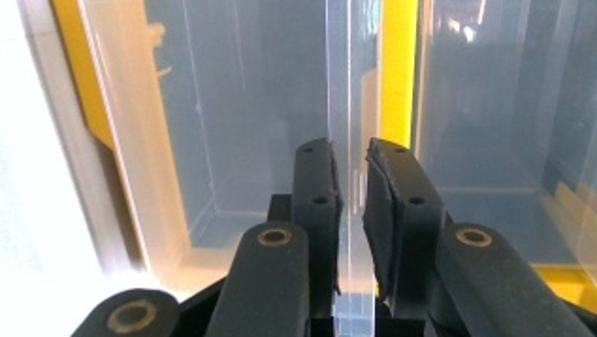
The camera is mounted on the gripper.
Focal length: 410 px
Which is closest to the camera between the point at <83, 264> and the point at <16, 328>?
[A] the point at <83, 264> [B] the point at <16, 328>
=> [B] the point at <16, 328>
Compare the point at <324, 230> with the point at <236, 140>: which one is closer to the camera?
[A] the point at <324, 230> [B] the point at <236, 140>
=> [A] the point at <324, 230>
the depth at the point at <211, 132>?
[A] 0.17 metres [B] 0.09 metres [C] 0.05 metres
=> [A] 0.17 metres
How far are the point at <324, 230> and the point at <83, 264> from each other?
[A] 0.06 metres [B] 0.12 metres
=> [B] 0.12 metres
